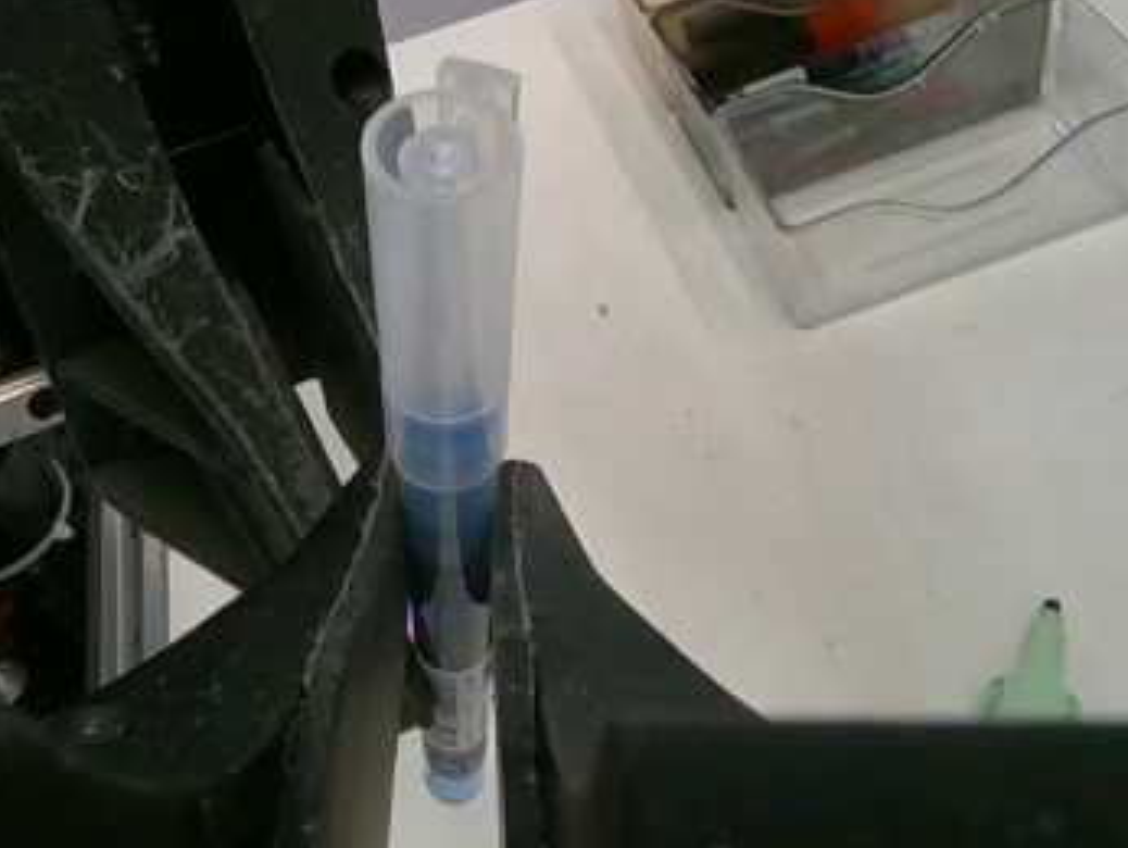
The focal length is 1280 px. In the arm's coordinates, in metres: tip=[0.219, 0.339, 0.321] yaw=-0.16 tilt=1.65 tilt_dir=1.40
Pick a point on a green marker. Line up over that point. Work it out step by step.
Green marker: pixel (1035, 689)
Going straight down, the gripper lands: below the picture
Error right in the picture ~ 0.113 m
Error up in the picture ~ 0.114 m
Picture right, in the arm's axes = (cos(yaw), sin(yaw)) = (cos(-0.16), sin(-0.16)) = (0.987, -0.159)
Picture up, in the arm's axes = (-sin(yaw), cos(yaw)) = (0.159, 0.987)
Move = error right * picture right + error up * picture up = 0.113 * (0.987, -0.159) + 0.114 * (0.159, 0.987) = (0.130, 0.095) m
Goal = tip + move = (0.219, 0.339) + (0.130, 0.095) = (0.349, 0.434) m
Distance to move = sqrt(0.130**2 + 0.095**2) = 0.161 m
Already lined up (within 0.02 m)? 0.161 >= 0.02, so no
